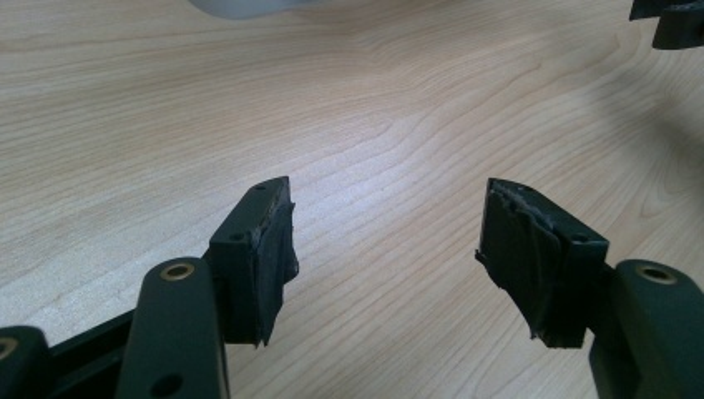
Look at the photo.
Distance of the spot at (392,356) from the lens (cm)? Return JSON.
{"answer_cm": 14.9}
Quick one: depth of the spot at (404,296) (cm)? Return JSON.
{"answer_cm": 16.1}
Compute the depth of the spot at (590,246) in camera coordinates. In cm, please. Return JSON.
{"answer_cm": 6.7}
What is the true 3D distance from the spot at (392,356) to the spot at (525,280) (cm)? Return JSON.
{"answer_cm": 8.6}
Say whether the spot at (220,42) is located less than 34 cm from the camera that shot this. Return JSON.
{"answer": true}
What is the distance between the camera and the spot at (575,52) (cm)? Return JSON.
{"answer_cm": 30.1}
